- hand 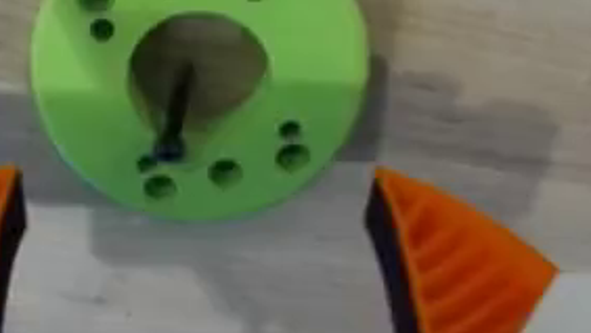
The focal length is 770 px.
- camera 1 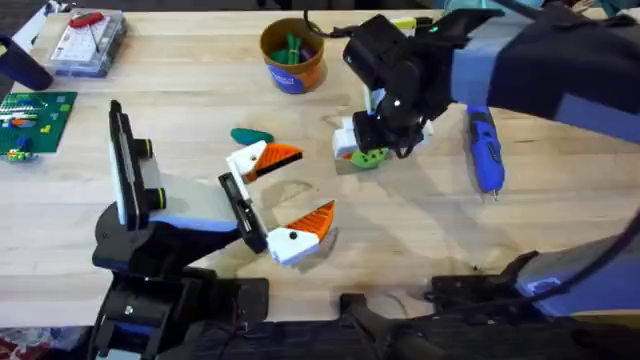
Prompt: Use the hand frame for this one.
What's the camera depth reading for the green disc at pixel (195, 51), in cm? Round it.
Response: 21 cm.

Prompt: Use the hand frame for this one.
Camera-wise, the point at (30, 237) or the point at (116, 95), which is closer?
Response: The point at (116, 95).

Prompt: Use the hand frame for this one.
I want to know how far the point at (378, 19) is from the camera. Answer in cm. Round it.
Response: 22 cm.

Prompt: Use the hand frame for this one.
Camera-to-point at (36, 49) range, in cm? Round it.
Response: 19 cm.

